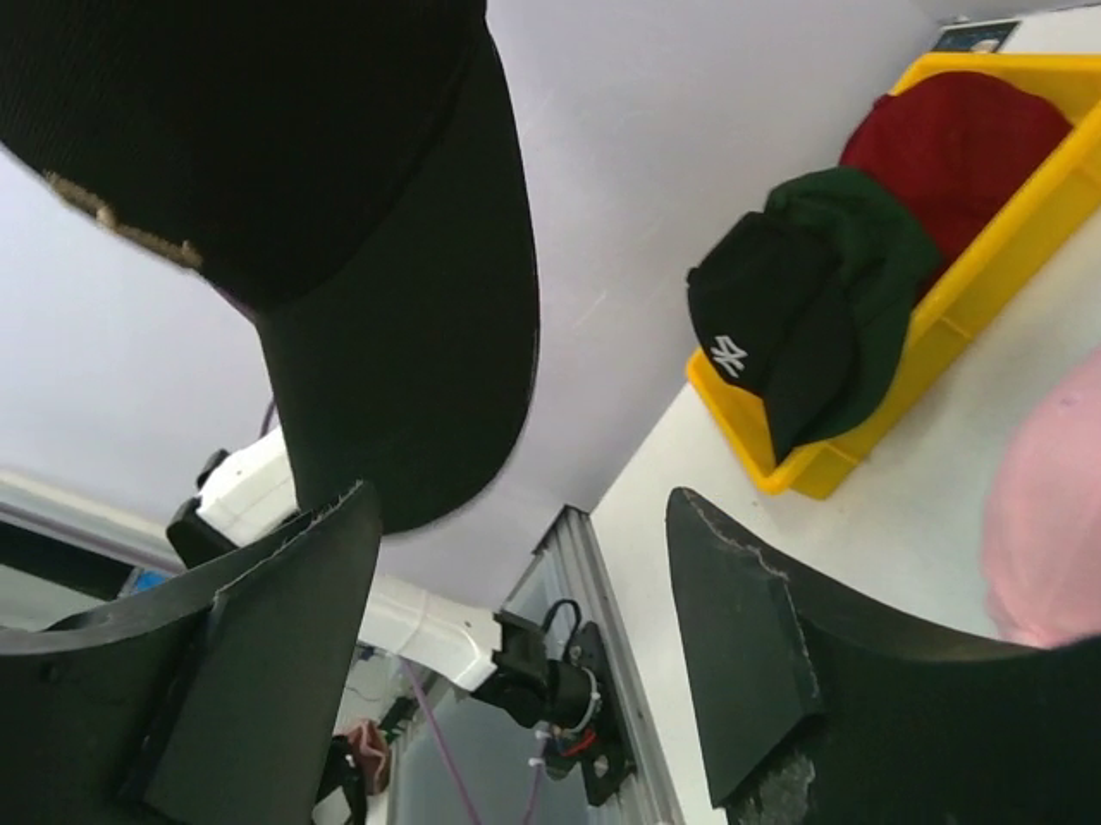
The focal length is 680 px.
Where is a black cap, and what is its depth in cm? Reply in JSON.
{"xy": [315, 153], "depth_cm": 15.6}
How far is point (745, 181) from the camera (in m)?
0.803
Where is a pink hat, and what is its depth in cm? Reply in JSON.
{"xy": [1041, 531], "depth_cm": 17.9}
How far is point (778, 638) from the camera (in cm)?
8.0
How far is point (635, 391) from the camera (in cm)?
91.6
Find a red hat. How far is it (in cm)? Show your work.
Position in the image: (953, 145)
Edges: (900, 199), (1004, 80)
Apparent span = √((1004 - 900)² + (199 - 80)²) = 158 px
Real span ≈ 11.3 cm
Depth = focal length × real span / apparent span = 680 × 11.3 / 158 = 48.6 cm
